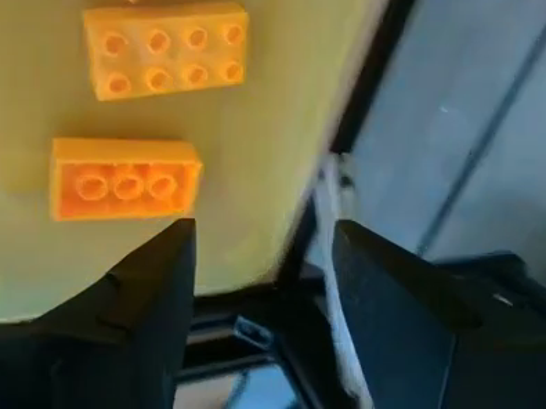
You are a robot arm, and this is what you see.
gripper aperture needed for the block at 119,178 in mm? Digits only.
37

How long is the block at 119,178 from one end to the other in mm? Digits only.
67

Need depth of the block at 119,178 from the camera. Use mm. Digits only.
201

